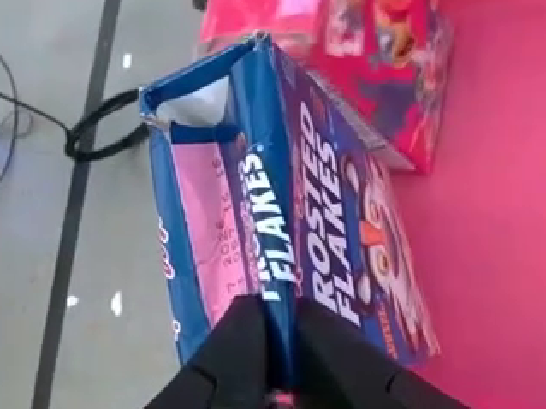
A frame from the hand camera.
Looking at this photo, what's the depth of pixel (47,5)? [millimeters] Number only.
1870
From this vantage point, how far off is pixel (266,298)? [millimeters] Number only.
96
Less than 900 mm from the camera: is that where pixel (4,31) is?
no
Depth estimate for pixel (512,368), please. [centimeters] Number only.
21.8
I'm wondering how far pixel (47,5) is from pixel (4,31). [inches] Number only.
8.9
